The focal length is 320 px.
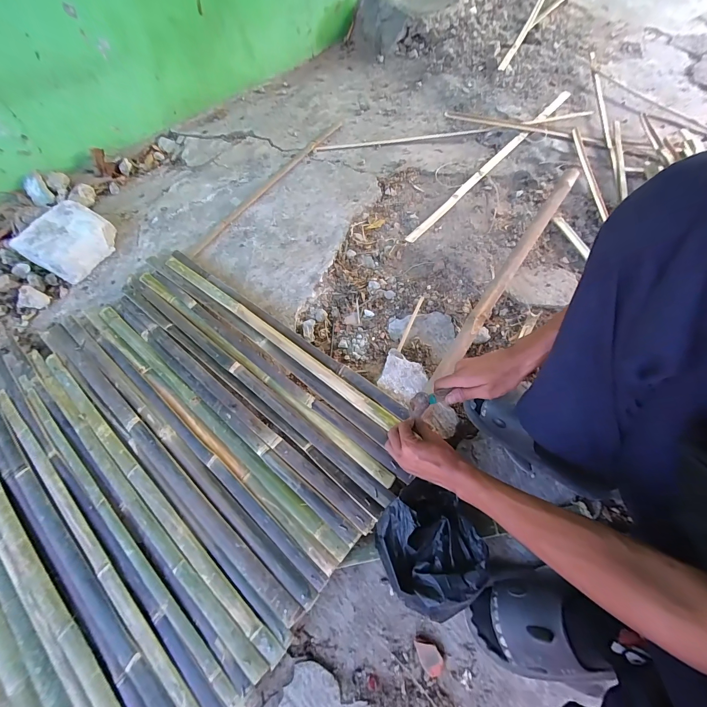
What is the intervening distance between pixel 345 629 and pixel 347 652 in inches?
1.16

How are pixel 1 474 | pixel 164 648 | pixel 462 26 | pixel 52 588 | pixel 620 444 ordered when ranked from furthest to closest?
1. pixel 462 26
2. pixel 1 474
3. pixel 52 588
4. pixel 164 648
5. pixel 620 444

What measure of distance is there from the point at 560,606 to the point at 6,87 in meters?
1.95

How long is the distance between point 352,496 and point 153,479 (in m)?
0.41

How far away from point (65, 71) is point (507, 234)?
1.57m

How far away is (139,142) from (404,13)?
4.149 feet

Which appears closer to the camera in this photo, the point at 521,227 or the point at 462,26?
the point at 521,227

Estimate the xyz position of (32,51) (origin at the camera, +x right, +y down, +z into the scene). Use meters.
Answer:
(-1.015, -0.955, 0.999)

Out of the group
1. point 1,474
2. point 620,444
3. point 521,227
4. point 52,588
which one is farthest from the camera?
point 521,227

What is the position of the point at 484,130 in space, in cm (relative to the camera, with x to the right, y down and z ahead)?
(47.9, -81.4, 115.4)

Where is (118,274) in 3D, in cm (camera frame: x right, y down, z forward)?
(-74.8, -25.3, 100.9)

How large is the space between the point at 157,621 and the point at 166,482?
0.735ft

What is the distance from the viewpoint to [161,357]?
77.9 centimetres

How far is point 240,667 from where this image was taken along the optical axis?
19.67 inches

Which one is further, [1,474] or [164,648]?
[1,474]

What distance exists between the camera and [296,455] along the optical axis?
62.0 cm

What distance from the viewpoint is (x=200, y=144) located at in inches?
50.06

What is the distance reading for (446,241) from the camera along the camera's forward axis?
928 mm

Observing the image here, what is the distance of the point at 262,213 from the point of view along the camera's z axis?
104.0 centimetres

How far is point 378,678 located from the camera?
1.691 feet

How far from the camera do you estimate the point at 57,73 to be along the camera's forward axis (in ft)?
3.51

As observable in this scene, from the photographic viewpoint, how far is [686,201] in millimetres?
231

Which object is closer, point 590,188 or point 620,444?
point 620,444
